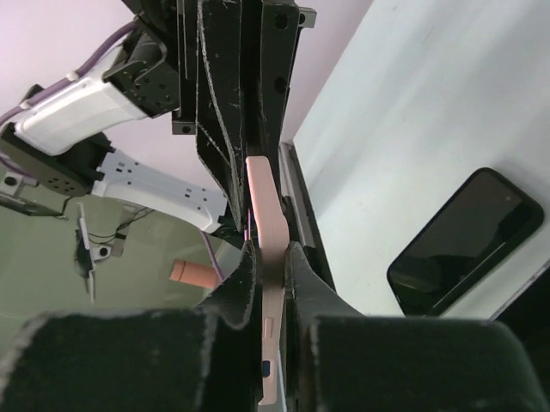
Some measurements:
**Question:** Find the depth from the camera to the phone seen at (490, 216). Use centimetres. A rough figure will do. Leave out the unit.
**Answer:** 28

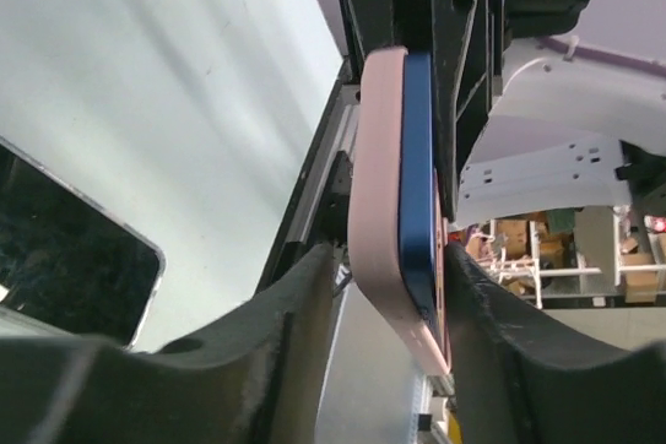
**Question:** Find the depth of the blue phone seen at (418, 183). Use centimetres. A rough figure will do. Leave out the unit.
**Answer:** 12

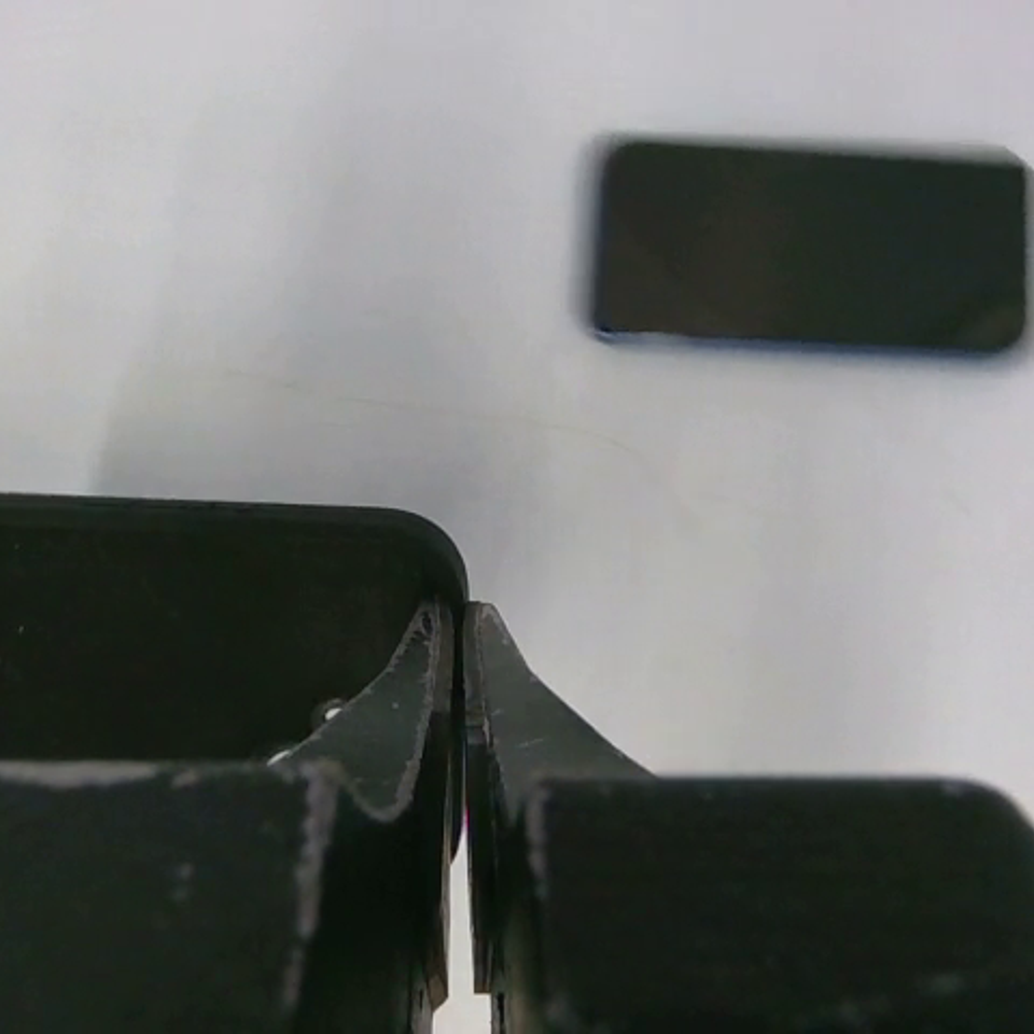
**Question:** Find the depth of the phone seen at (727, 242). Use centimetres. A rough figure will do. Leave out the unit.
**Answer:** 28

